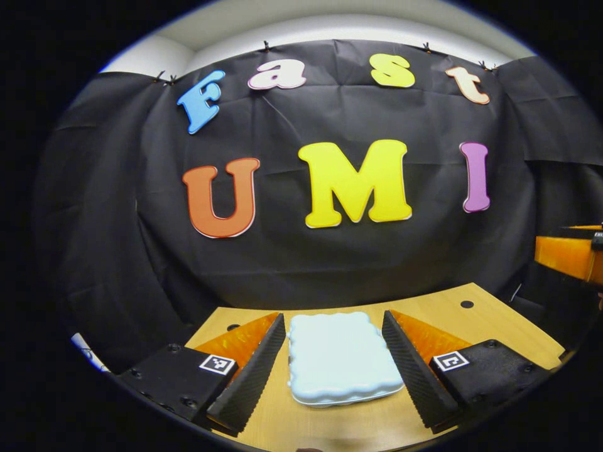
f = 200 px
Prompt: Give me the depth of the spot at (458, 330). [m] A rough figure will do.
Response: 0.38 m

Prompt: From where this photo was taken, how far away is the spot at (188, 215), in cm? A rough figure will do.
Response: 69 cm

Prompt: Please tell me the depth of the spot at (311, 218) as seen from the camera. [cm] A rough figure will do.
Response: 62 cm

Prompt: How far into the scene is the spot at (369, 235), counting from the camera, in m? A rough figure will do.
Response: 0.60 m

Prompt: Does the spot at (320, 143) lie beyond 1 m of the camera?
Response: No

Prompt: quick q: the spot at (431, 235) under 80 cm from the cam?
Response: Yes

